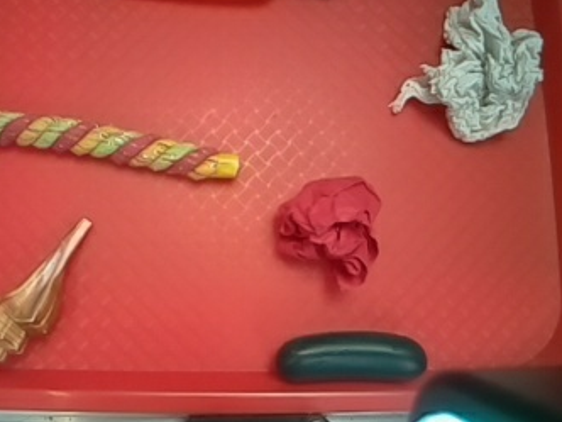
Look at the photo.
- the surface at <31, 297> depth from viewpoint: 25.2 centimetres
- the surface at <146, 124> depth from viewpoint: 29.3 centimetres
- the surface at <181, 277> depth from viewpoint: 28.1 centimetres
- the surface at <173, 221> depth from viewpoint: 28.5 centimetres
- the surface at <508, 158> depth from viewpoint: 32.0 centimetres
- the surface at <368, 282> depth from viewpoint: 29.5 centimetres
